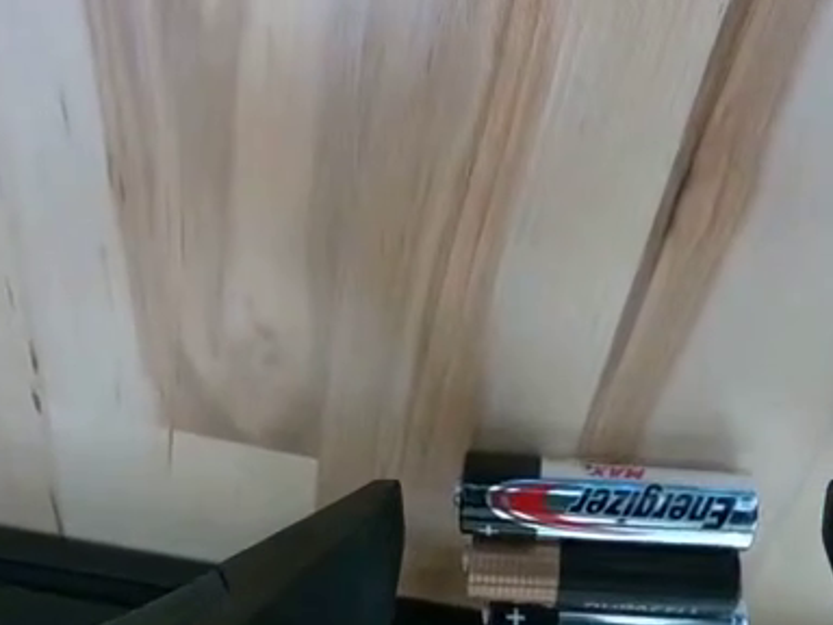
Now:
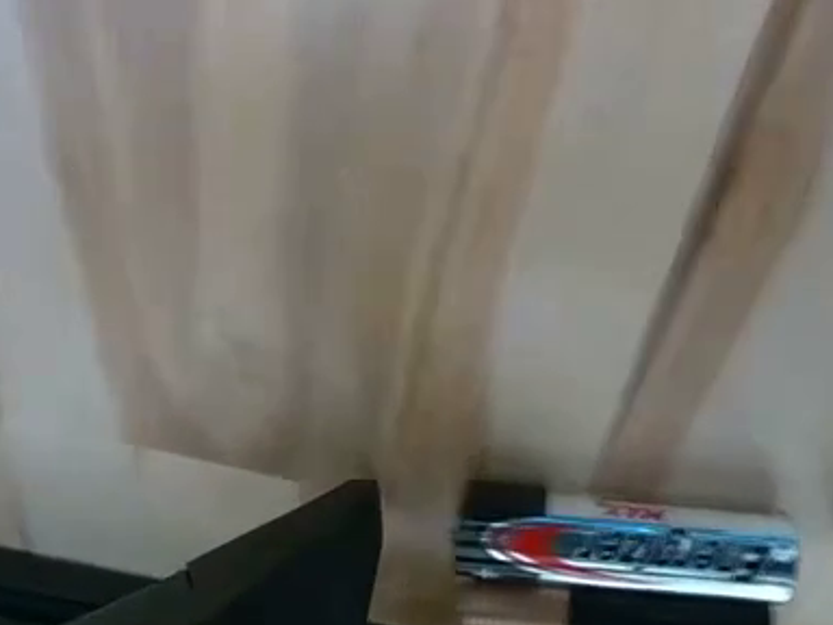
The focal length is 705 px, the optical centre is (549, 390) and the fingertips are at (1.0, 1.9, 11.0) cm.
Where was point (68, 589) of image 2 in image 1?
[96, 566]
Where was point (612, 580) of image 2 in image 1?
[599, 533]
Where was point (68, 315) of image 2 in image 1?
[112, 308]
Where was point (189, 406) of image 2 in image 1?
[218, 391]
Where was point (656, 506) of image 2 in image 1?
[635, 467]
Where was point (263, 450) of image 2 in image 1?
[285, 430]
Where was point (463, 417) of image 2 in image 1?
[464, 393]
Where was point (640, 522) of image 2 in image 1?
[622, 480]
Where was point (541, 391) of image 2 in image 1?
[532, 367]
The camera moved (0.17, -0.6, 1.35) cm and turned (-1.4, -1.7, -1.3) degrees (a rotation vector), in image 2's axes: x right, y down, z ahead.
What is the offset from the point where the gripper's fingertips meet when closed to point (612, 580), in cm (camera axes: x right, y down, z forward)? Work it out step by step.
In image 1: (599, 533)
Lens distortion: small
With the camera's turn undone = (599, 533) rotated by (1.4, 1.7, 1.3) degrees = (617, 517)
Parallax in y = 517 - 580 = -63 px
Pixels from centre = 517 - 390 = 127 px
Depth = (focal length · move down - pixels from centre · move ahead) / parallax = (705 · (-0.6) - 127 · 1.35) / (-63) = (-423 - 171.45) / (-63) = -594.45 / (-63) = 9.4 cm
Right of the camera = (x - centre x) · depth / focal length = (612 - 549) · 9.4 / 705 = 0.8 cm
Down from the camera = (y - centre y) · depth / focal length = (580 - 390) · 9.4 / 705 = 2.5 cm
From the fingertips = (right, down, depth) - fingertips = (0.8, 2.5, 9.4) - (1.0, 1.9, 11.0) = (-0.2, 0.6, -1.6) cm
If I closed now, would that point be between the fingertips? yes
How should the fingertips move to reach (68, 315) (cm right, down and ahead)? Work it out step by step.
In image 1: (112, 308)
Lens distortion: small
With the camera's turn undone = (112, 308) rotated by (1.4, 1.7, 1.3) degrees = (141, 283)
Parallax in x = 141 - 68 = 73 px
Pixels from centre = 141 - 549 = -408 px
Depth = (focal length · move right - pixels from centre · move ahead) / parallax = (705 · 0.17 - (-408) · 1.35) / 73 = (119.85 - (-550.8)) / 73 = 670.65 / 73 = 9.2 cm
Right of the camera = (x - centre x) · depth / focal length = (68 - 549) · 9.2 / 705 = -6.3 cm
Down from the camera = (y - centre y) · depth / focal length = (315 - 390) · 9.2 / 705 = -1.0 cm
From the fingertips = (right, down, depth) - fingertips = (-6.3, -1.0, 9.2) - (1.0, 1.9, 11.0) = (-7.3, -2.9, -1.8) cm
If I closed now, would that point be between the fingertips? no
